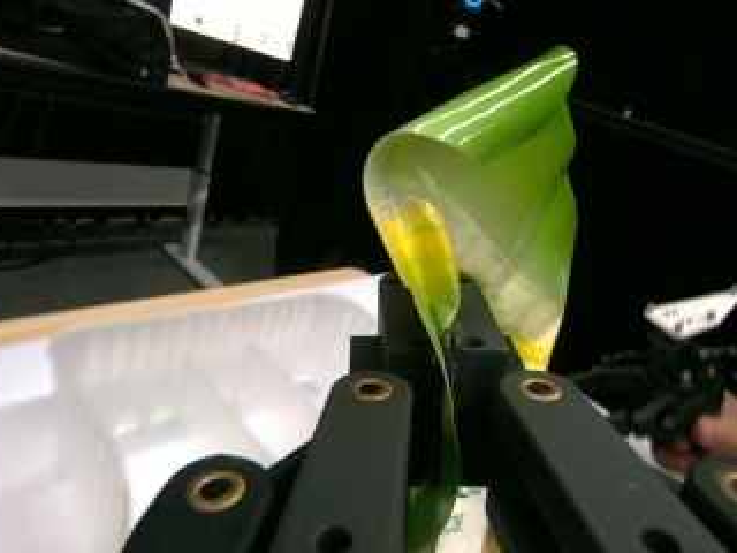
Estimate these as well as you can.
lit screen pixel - column 240, row 26
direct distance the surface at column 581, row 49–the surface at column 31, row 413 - 143 cm
